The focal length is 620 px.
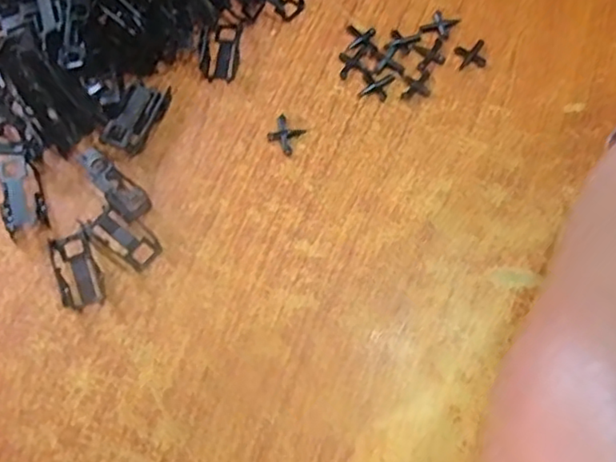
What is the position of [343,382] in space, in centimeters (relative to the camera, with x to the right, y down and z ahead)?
(1.6, 6.8, 28.0)

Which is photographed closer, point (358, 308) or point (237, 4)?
point (358, 308)

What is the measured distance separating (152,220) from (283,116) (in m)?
0.089

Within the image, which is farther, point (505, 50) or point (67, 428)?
point (505, 50)

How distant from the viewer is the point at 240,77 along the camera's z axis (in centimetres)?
35.1

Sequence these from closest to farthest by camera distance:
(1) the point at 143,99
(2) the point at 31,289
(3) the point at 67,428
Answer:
(3) the point at 67,428, (2) the point at 31,289, (1) the point at 143,99

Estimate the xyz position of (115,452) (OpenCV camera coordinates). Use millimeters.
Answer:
(-83, 96, 270)

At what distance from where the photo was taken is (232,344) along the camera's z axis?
0.942 ft

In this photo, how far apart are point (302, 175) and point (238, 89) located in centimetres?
6.6

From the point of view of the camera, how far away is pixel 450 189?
318 mm

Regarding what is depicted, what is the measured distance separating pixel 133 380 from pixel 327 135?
0.157m

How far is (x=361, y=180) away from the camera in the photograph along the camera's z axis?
0.321 meters

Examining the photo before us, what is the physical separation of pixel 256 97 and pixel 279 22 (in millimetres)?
55

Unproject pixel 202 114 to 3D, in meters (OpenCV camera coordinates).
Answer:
(-0.058, -0.064, 0.342)

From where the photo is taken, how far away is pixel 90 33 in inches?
13.19

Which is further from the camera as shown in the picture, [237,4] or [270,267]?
[237,4]

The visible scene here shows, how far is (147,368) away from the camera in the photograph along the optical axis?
28.5 centimetres

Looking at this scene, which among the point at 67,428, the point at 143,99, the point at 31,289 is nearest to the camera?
the point at 67,428

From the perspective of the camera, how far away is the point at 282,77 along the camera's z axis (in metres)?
0.350

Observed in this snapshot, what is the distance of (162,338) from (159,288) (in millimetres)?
25

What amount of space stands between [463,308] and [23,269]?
0.214 meters

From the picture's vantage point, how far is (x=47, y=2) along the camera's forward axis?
32.3cm

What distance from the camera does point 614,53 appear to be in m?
0.349
